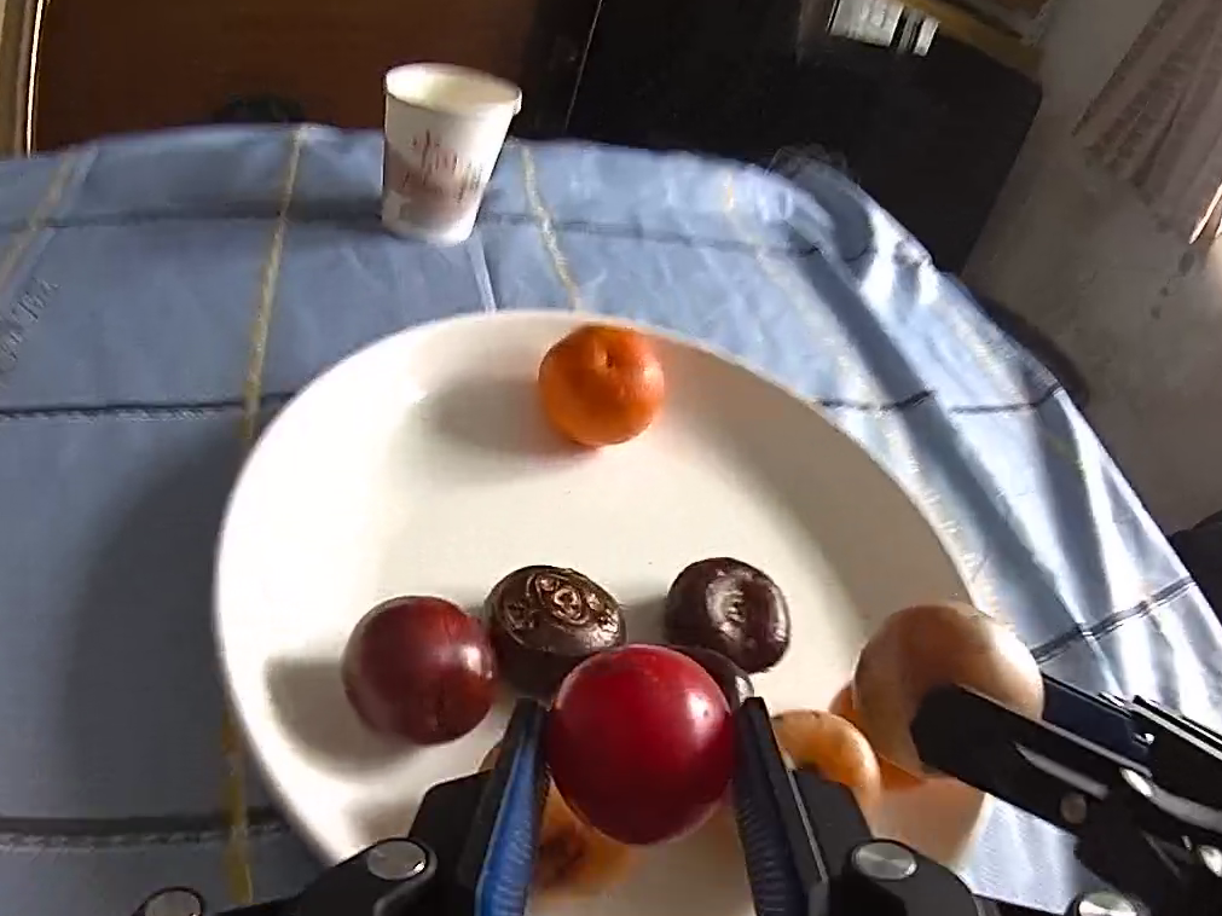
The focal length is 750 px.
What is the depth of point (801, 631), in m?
0.27
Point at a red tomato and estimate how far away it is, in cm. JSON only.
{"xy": [643, 743], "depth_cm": 10.7}
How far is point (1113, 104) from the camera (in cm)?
109.5
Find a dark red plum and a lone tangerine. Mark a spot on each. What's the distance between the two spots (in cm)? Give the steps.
Dark red plum: pixel (420, 668), depth: about 17.2 cm
Lone tangerine: pixel (601, 384), depth: about 26.4 cm
Offset in the image plane: about 9.5 cm
Depth offset = 26.4 - 17.2 = 9.2 cm
Straight-line distance = sqrt(offset in the image plane^2 + depth offset^2) = sqrt(9.5^2 + 9.2^2) = 13.2 cm
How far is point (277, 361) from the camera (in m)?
0.28
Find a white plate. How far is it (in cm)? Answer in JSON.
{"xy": [407, 469], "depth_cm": 25.1}
